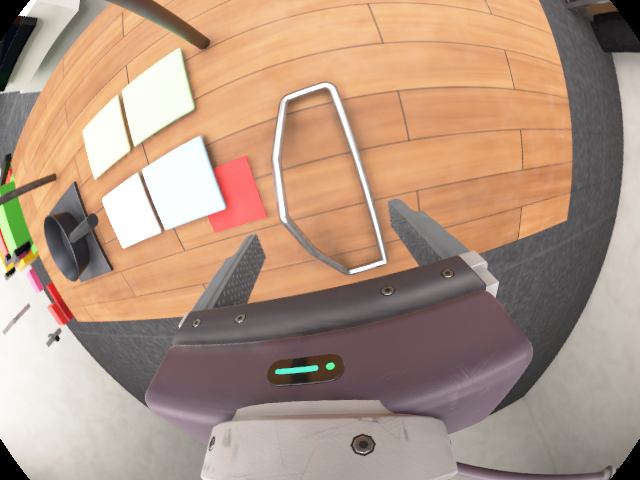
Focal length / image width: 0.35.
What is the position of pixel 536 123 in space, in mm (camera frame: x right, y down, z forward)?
(380, -204, 229)

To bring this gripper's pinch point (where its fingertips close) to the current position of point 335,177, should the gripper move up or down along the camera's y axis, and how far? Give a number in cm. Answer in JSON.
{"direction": "up", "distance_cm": 7.4}

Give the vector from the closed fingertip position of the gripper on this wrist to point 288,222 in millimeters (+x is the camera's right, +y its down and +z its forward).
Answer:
(-37, -11, 57)

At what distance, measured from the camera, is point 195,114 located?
246 mm

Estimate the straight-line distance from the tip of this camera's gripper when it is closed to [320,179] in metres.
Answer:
0.126

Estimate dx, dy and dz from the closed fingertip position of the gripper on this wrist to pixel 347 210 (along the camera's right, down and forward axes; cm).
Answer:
(3.5, -3.2, 12.2)

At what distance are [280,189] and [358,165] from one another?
0.341ft

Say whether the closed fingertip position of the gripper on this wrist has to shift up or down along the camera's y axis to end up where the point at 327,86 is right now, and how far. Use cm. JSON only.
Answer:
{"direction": "up", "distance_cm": 17.5}

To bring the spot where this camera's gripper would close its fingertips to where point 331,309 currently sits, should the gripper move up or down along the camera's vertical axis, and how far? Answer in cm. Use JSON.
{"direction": "down", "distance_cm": 2.9}

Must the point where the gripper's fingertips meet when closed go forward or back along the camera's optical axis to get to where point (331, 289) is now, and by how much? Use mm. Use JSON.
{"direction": "back", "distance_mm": 110}

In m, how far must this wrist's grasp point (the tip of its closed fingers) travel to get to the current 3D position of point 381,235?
0.151

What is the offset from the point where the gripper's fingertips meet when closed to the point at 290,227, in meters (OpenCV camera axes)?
(-0.036, -0.006, 0.062)

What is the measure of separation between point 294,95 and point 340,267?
0.781 feet

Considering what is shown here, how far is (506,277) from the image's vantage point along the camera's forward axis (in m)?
1.319

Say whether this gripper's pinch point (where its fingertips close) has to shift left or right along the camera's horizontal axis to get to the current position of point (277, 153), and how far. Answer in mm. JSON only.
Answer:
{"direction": "left", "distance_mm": 50}

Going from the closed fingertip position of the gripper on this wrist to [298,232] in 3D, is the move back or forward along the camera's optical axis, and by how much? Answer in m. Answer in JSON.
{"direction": "forward", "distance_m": 0.071}

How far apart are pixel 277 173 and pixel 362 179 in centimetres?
10.9

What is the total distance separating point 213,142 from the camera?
0.870ft

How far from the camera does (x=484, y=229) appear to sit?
317 millimetres

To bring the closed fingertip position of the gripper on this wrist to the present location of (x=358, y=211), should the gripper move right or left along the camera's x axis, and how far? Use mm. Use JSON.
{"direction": "right", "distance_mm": 50}
